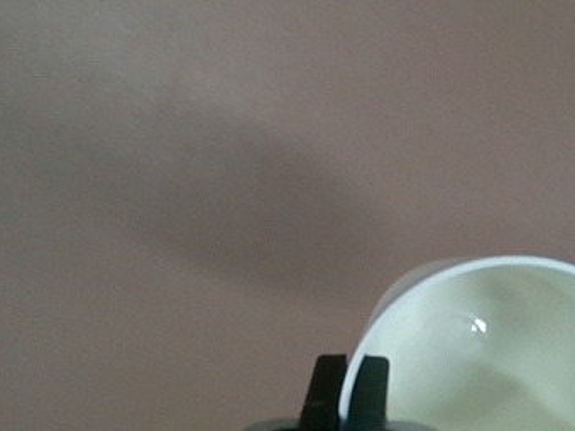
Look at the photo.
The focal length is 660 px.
Q: please estimate depth for point (x=384, y=310)
Measure in meters.
A: Around 0.151m
Q: Can you measure point (x=362, y=129) to the cup near (x=555, y=382) (meters)? Not visible? Then just say unknown.
A: Around 0.174m
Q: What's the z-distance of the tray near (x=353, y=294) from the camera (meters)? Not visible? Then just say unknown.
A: unknown
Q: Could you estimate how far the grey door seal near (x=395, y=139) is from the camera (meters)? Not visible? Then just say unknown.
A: unknown
Q: For point (x=322, y=381) and point (x=538, y=207), which is farther from the camera?
A: Point (x=538, y=207)
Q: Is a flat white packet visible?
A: No
